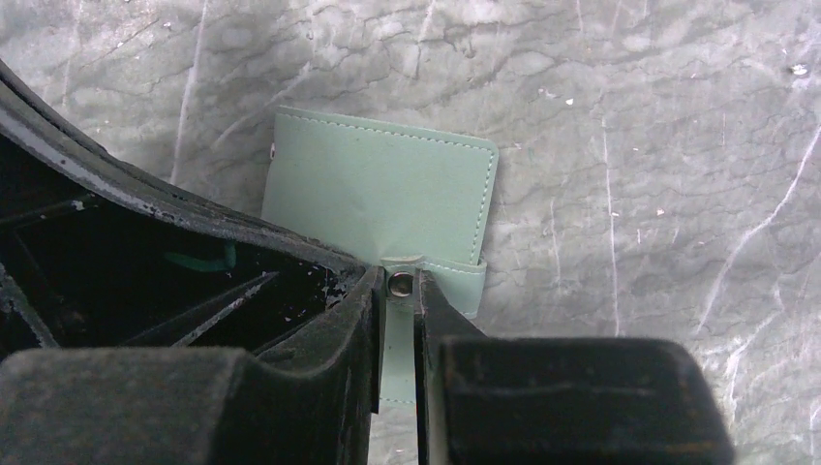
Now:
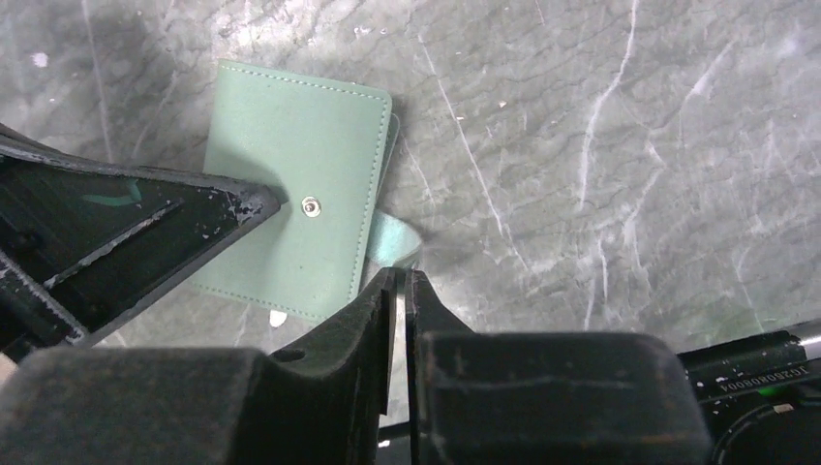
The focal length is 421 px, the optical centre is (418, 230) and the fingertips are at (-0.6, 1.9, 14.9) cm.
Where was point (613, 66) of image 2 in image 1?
[769, 206]
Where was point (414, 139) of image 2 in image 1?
[563, 223]
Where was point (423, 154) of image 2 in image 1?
[566, 240]
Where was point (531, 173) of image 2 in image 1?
[663, 287]
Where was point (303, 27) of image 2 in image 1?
[484, 67]
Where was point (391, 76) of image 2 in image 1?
[561, 150]
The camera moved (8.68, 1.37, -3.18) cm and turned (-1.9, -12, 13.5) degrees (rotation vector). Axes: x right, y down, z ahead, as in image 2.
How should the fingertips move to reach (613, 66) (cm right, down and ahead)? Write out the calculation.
Same point in image 1: (769, 206)
Lens distortion: small
Corrected for the turn = (769, 206) rotated by (1.9, 12, -13.5) degrees = (933, 71)
Parallax in x = 933 − 613 = 320 px
Pixels from centre = 933 − 418 = 515 px
Depth = (focal length × move right − pixels from centre × move ahead) ÷ parallax = (421 × 8.68 − 515 × (-3.18)) ÷ 320 = (3654.28 − (-1637.7)) ÷ 320 = 5291.98 ÷ 320 = 16.5 cm
Right of the camera = (x − centre x) × depth ÷ focal length = (613 − 418) × 16.5 ÷ 421 = 7.6 cm
Down from the camera = (y − centre y) × depth ÷ focal length = (66 − 230) × 16.5 ÷ 421 = -6.4 cm
Offset = (right, down, depth) − fingertips = (7.6, -6.4, 16.5) − (-0.6, 1.9, 14.9) = (8.2, -8.3, 1.6) cm
Between the fingers? no
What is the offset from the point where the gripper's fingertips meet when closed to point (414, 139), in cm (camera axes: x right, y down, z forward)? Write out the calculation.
Same point in image 1: (563, 223)
Lens distortion: small
Corrected for the turn = (563, 223) rotated by (1.9, 12, -13.5) degrees = (662, 159)
Parallax in x = 662 − 414 = 248 px
Pixels from centre = 662 − 418 = 244 px
Depth = (focal length × move right − pixels from centre × move ahead) ÷ parallax = (421 × 8.68 − 244 × (-3.18)) ÷ 248 = (3654.28 − (-775.92)) ÷ 248 = 4430.2 ÷ 248 = 17.9 cm
Right of the camera = (x − centre x) × depth ÷ focal length = (414 − 418) × 17.9 ÷ 421 = -0.2 cm
Down from the camera = (y − centre y) × depth ÷ focal length = (139 − 230) × 17.9 ÷ 421 = -3.9 cm
Offset = (right, down, depth) − fingertips = (-0.2, -3.9, 17.9) − (-0.6, 1.9, 14.9) = (0.4, -5.8, 3.0) cm
Between the fingers? no
